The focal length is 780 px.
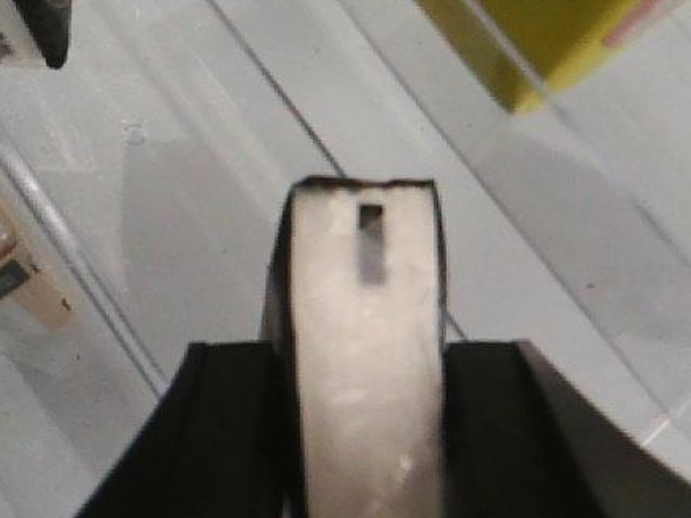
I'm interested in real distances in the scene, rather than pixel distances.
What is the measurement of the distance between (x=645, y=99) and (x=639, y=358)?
102mm

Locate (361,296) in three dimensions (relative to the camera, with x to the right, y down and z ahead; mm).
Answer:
(2, 5, 98)

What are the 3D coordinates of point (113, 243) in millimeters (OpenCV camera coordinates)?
(-74, -5, 250)

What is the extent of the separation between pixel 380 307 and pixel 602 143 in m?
0.22

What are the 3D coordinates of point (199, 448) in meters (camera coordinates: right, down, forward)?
(-0.017, 0.022, 0.092)

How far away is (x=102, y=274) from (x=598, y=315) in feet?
0.55

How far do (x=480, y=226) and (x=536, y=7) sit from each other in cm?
17.6

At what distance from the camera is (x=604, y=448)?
89mm

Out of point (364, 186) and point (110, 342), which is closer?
point (364, 186)

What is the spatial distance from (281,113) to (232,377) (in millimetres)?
180

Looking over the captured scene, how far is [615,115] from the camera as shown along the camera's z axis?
301 mm

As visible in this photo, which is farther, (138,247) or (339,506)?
(138,247)

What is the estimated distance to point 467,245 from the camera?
27.6 cm

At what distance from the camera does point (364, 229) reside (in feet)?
0.33

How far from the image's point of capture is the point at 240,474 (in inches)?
3.48

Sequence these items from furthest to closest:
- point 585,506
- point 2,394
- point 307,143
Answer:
point 307,143, point 2,394, point 585,506

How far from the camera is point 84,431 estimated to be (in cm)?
23.9

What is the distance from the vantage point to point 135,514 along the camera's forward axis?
0.08 metres

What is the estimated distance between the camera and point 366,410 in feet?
0.32

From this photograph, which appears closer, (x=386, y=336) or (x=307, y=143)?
(x=386, y=336)

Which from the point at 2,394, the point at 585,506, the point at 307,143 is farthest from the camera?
the point at 307,143

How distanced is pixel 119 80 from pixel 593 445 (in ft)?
0.72

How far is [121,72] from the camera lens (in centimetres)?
26.4
